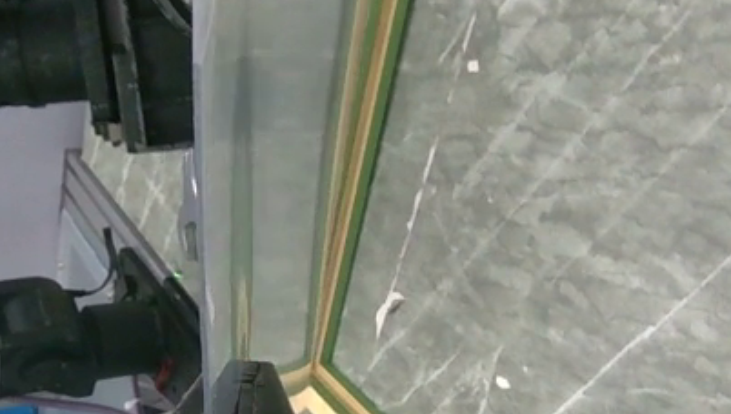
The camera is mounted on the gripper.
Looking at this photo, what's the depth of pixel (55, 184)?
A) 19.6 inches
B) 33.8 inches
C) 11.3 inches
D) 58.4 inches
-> B
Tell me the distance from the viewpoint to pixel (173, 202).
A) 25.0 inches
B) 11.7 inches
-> A
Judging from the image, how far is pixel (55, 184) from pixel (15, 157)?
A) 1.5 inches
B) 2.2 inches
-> B
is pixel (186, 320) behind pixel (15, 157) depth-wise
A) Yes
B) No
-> B
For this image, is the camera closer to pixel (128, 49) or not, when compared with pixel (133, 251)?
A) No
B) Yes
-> B
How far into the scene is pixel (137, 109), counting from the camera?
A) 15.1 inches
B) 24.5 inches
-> A
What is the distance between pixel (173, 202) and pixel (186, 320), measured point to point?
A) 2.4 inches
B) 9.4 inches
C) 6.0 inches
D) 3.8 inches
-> D
